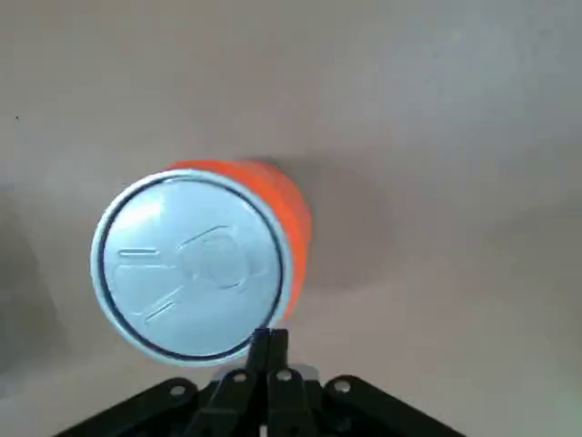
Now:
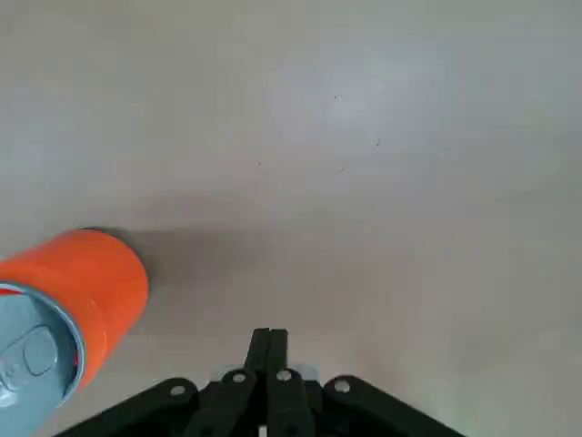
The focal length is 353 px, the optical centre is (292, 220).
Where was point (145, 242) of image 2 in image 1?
[301, 171]
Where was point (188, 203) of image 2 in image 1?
[349, 112]
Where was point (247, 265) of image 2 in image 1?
[432, 182]
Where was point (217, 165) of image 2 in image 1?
[381, 56]
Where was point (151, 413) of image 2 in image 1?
on the gripper
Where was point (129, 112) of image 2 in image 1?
[270, 12]
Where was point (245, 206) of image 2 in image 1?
[422, 103]
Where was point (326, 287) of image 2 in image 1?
[542, 198]
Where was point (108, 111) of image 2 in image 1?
[246, 16]
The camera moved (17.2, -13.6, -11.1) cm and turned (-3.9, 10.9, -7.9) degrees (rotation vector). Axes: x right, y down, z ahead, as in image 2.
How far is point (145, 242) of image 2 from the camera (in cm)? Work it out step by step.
Match in image 1: (301, 171)
Lens distortion: small
With the camera's turn undone = (301, 171) rotated by (3.9, -10.9, 7.9) degrees = (242, 143)
Parallax in y = 143 - 242 = -99 px
Pixels from centre = 143 - 220 = -77 px
Depth = (focal length × move down - pixels from centre × move ahead) / parallax = (353 × (-13.6) - (-77) × (-11.1)) / (-99) = (-4800.8 - 854.7) / (-99) = -5655.5 / (-99) = 57.1 cm
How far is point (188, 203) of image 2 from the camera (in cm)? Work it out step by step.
Match in image 1: (349, 112)
Lens distortion: small
With the camera's turn undone = (349, 112) rotated by (3.9, -10.9, 7.9) degrees = (298, 92)
Parallax in y = 92 - 203 = -111 px
Pixels from centre = 92 - 220 = -128 px
Depth = (focal length × move down - pixels from centre × move ahead) / parallax = (353 × (-13.6) - (-128) × (-11.1)) / (-111) = (-4800.8 - 1420.8) / (-111) = -6221.6 / (-111) = 56.1 cm
